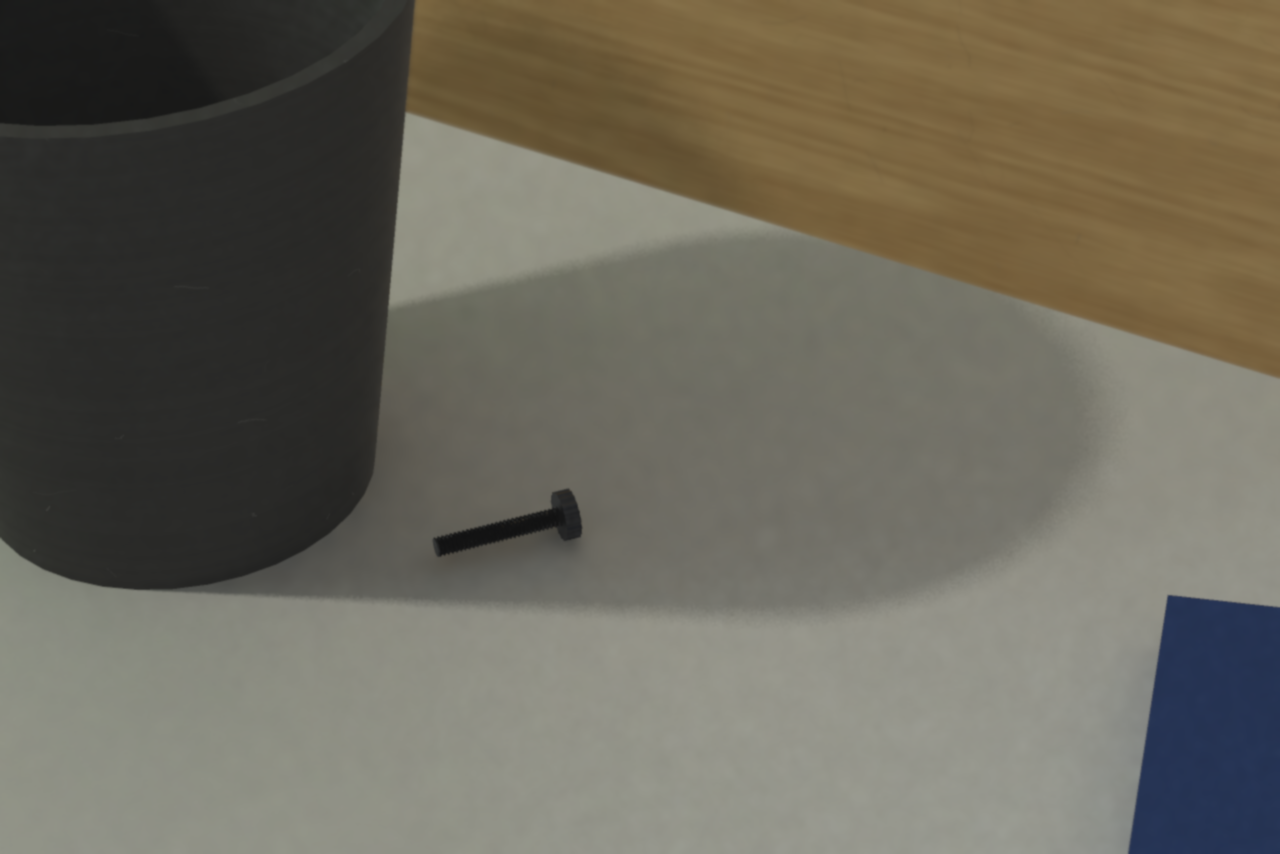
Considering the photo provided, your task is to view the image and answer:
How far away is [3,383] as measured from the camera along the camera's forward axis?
0.442m

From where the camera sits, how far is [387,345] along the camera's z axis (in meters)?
0.512

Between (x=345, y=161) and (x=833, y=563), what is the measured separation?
3.56 inches

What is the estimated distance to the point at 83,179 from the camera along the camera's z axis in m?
0.412

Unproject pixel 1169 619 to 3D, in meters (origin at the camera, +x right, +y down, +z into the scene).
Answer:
(0.070, 0.025, 0.438)

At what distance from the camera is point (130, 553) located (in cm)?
46.0

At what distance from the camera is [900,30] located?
82.2cm

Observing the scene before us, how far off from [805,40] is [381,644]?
414 mm

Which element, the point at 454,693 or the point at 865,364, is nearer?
the point at 454,693

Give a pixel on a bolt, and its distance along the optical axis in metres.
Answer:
[518,526], 0.466 metres

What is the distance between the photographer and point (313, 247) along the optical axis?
435 millimetres

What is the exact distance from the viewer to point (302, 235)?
0.432 meters

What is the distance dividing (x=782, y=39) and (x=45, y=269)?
44.2 cm

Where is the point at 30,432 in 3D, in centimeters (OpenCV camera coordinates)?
(-8.2, 0.1, 44.7)

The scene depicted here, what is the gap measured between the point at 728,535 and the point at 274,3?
0.100 metres

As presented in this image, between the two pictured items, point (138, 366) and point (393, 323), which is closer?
point (138, 366)

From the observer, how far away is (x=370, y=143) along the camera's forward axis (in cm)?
43.6

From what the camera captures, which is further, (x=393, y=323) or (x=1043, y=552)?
(x=393, y=323)
